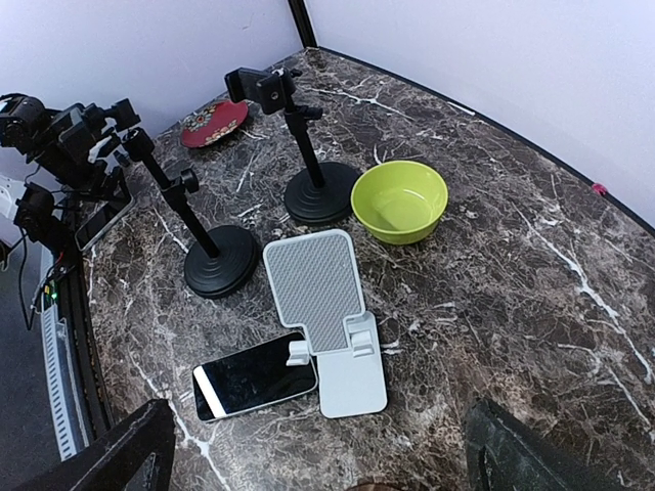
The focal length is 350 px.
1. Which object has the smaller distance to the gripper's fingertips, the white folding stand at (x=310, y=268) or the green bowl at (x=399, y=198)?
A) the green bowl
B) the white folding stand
B
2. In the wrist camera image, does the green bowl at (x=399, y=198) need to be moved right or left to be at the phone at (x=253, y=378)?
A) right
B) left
B
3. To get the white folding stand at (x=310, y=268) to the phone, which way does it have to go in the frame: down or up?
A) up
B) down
B
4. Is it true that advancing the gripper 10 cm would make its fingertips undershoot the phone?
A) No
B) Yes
B
